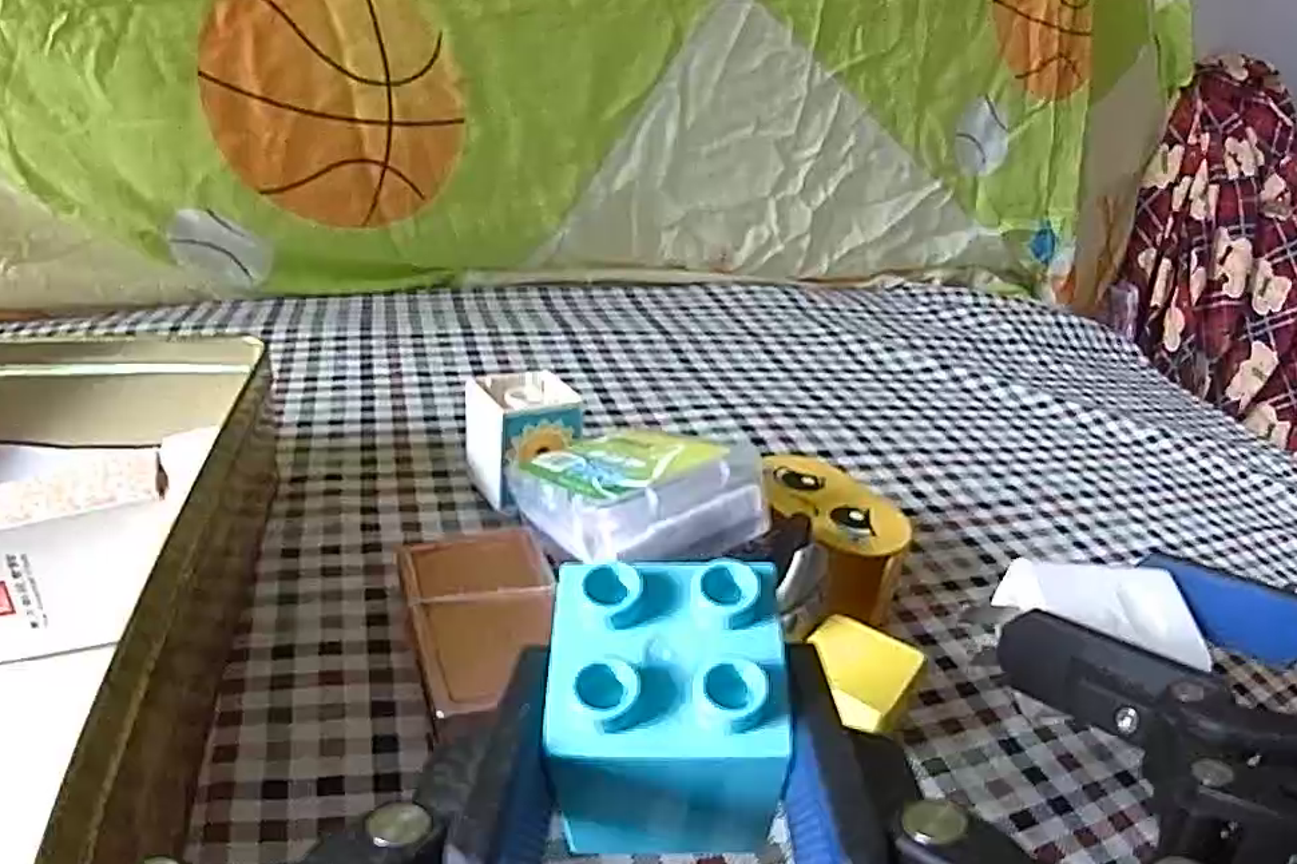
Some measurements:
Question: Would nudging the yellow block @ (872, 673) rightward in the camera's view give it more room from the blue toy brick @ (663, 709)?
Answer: Yes

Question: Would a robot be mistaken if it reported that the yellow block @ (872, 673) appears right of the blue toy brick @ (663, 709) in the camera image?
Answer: No

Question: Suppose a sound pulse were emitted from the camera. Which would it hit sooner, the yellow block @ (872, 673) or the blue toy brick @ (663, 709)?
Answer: The blue toy brick

